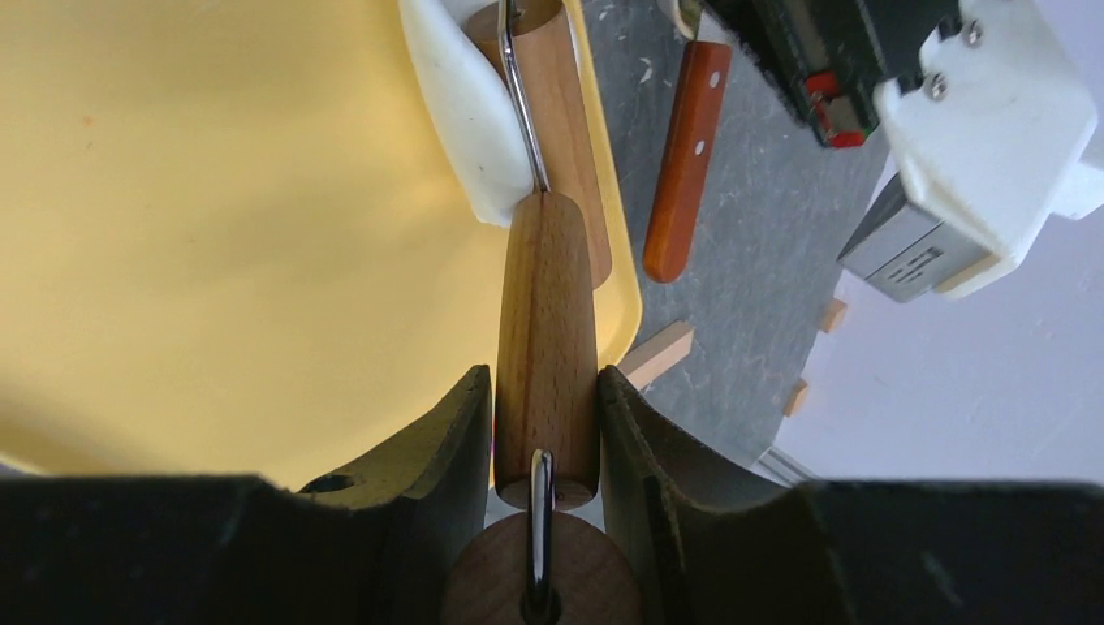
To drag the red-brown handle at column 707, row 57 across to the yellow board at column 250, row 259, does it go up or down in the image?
down
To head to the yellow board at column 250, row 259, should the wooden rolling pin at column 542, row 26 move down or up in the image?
down
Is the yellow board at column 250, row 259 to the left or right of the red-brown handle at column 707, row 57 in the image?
left
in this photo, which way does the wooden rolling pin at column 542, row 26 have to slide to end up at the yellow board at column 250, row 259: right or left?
left
